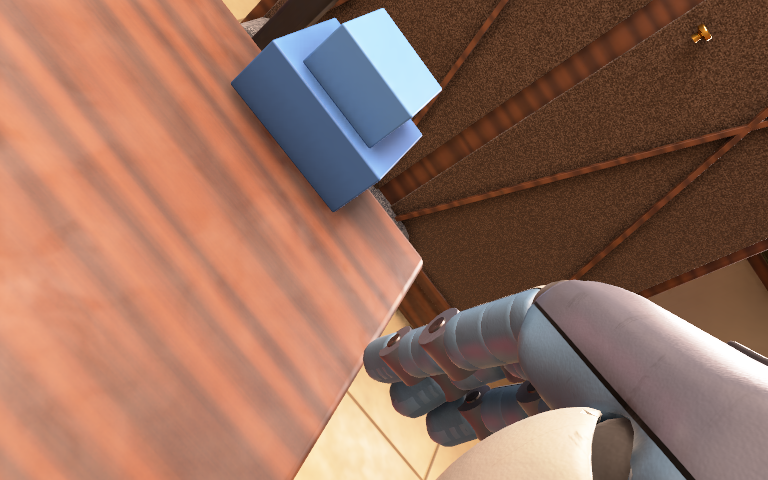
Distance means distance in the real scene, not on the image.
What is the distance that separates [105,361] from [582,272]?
4.600 ft

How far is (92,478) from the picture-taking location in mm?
294

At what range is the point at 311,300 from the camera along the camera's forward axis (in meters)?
0.463

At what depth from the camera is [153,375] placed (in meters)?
0.341

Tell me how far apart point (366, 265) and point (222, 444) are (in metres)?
0.220

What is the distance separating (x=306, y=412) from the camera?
0.410m

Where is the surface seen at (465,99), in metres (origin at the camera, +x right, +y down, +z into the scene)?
(0.200, -0.344, 1.479)

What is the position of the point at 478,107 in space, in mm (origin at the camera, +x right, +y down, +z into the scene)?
(231, -324, 1477)

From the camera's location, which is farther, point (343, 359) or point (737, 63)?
point (737, 63)

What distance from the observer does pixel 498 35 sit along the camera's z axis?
1384mm

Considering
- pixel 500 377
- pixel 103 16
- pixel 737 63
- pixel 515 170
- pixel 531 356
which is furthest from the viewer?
pixel 515 170

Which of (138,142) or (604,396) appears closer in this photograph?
(604,396)

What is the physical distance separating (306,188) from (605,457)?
46.3 cm

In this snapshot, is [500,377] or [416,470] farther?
[416,470]

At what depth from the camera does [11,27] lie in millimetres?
376

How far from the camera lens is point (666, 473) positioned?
6.4 cm

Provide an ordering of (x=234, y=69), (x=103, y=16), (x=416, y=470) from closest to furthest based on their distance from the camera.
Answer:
(x=103, y=16) → (x=234, y=69) → (x=416, y=470)

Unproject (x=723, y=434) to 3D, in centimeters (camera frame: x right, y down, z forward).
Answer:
(3.6, 2.1, 6.4)

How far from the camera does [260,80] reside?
497mm

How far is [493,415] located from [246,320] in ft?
0.882

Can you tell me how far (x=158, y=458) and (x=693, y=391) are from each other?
1.023 ft

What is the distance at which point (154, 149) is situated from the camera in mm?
417

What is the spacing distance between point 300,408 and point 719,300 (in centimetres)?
248.6
